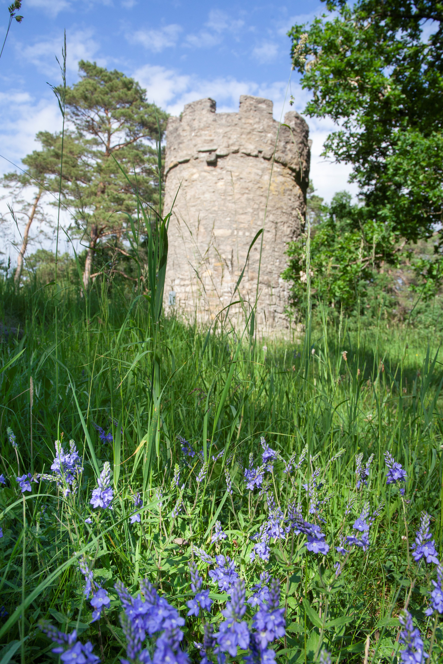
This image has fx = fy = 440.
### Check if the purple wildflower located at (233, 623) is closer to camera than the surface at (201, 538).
yes

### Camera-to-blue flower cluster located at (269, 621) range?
Its depth is about 38.7 cm.

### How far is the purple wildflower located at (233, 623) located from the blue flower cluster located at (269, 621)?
Close to 3.2 cm.

